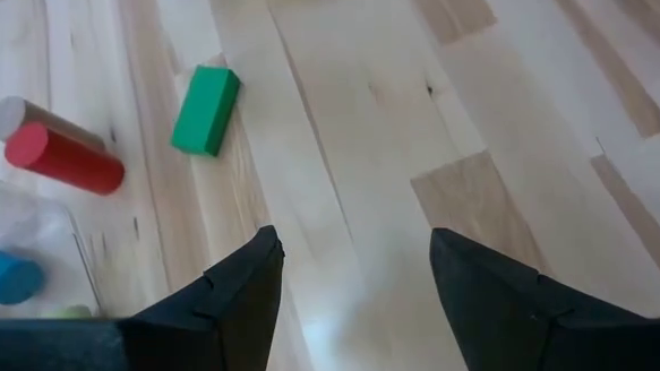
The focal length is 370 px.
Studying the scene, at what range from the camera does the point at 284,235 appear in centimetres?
22.3

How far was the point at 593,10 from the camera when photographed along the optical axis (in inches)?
8.54

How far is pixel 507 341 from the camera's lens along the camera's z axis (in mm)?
70

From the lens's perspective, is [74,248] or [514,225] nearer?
[514,225]

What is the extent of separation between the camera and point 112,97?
0.286 metres

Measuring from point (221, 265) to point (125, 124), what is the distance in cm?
24.7

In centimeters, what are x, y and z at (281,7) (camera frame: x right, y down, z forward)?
(-3.7, -13.4, 27.2)

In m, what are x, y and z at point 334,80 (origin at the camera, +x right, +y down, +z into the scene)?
(0.003, -0.070, 0.245)

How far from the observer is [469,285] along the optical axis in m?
0.084

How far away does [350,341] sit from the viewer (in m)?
0.198

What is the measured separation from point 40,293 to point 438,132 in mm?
291

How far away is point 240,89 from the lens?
260 mm

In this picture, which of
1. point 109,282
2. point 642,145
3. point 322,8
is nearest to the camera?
point 642,145

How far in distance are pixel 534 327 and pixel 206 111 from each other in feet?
0.749

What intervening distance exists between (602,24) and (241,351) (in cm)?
25.9

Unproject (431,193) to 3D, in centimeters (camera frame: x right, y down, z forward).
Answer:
(5.8, 0.5, 21.0)

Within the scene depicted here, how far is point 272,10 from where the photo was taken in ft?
0.897

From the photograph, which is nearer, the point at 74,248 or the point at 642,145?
the point at 642,145

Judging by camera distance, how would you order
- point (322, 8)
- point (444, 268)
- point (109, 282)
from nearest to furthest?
point (444, 268) → point (109, 282) → point (322, 8)

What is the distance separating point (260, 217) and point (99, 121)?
0.541 feet

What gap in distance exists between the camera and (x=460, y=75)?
0.225 m

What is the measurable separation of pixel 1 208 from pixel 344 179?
275mm

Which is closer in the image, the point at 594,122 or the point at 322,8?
the point at 594,122
